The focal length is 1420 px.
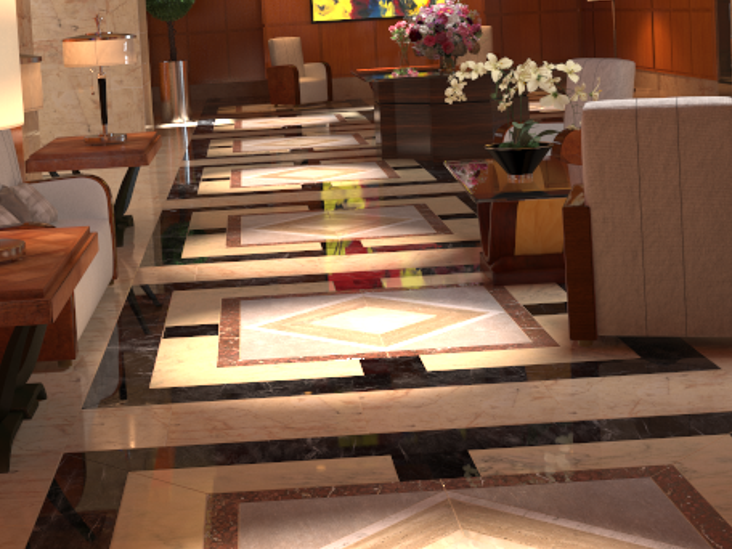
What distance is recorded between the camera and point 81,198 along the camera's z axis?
7.17 metres

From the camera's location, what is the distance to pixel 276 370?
5516 mm

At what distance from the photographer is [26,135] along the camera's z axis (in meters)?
9.52

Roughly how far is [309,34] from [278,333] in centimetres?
1472

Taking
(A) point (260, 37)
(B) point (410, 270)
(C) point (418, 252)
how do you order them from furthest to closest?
(A) point (260, 37) > (C) point (418, 252) > (B) point (410, 270)

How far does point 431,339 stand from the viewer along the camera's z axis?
232 inches

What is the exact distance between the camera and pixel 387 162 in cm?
1227

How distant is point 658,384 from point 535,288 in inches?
68.8

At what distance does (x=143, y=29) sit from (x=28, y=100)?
39.8 ft

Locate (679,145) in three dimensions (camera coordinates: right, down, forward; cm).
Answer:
(115, -48, 529)

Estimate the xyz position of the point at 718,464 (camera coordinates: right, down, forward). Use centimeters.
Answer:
(101, 54, 426)

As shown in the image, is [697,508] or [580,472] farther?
[580,472]

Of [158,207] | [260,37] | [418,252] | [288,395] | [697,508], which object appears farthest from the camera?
[260,37]

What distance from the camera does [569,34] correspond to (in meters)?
22.9

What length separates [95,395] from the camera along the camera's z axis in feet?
17.3

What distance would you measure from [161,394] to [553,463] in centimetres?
159

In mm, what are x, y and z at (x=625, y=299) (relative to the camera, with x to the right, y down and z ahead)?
(980, 88, 5530)

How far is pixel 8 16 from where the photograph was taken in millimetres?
1851

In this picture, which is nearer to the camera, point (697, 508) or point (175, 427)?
point (697, 508)

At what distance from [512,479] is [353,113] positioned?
1404 centimetres

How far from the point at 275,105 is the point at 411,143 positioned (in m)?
7.62

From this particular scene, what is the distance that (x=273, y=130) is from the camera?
52.6 ft

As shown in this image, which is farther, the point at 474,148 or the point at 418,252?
the point at 474,148
